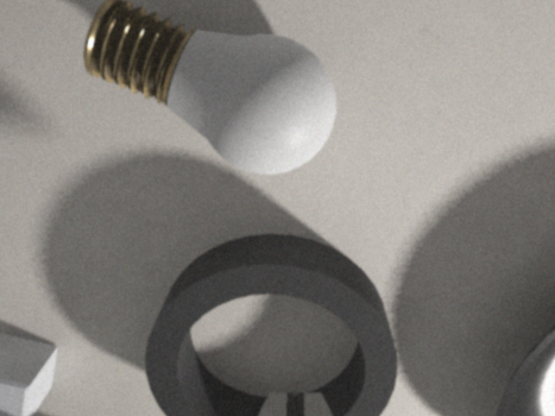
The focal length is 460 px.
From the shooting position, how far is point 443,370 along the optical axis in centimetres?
21.5

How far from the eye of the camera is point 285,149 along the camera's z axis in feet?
0.432

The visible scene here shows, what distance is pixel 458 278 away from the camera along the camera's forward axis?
19.4cm

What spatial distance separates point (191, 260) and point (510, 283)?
0.449 ft

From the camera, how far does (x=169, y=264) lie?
0.649ft

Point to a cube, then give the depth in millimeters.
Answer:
[10,380], 196 millimeters

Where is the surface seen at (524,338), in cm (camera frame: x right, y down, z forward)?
(11.2, 5.9, 20.6)

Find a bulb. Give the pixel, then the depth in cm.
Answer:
[219, 84], 12.7 cm

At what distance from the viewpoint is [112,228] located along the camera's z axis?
0.192m

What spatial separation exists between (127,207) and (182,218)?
0.022 metres

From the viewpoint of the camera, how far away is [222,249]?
0.614 ft

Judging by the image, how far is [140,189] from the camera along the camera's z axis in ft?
0.604

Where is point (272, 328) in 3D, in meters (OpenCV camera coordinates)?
(-0.002, 0.054, 0.209)

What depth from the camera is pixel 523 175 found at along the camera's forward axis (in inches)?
6.84

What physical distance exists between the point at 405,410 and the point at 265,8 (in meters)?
0.194
